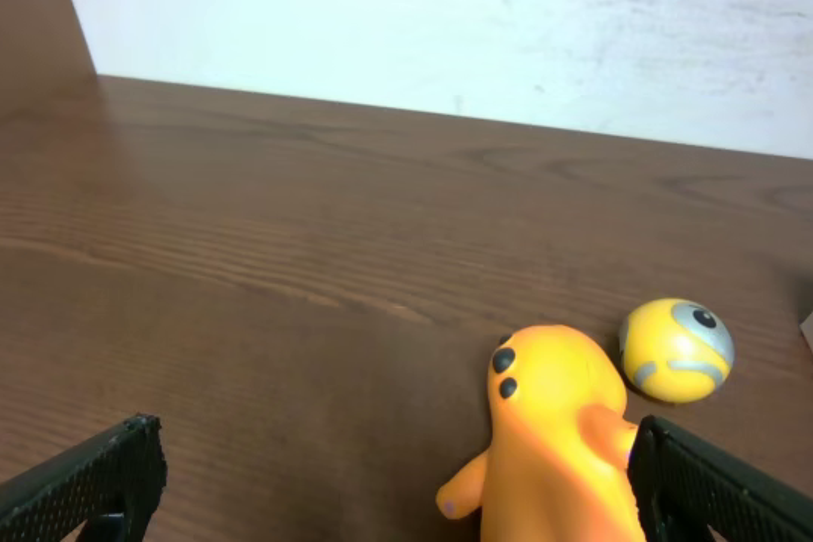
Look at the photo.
[request] From the camera's view, does the yellow ball sit to the right or to the left of the orange toy?
a: left
b: right
[reply] b
[request] Relative to the orange toy, is the yellow ball up or down in the image?
a: up
b: down
[reply] a
[request] Is 24 cm forward too far, in the sense that the gripper's fingertips would go past the yellow ball?
a: No
b: Yes
[reply] b
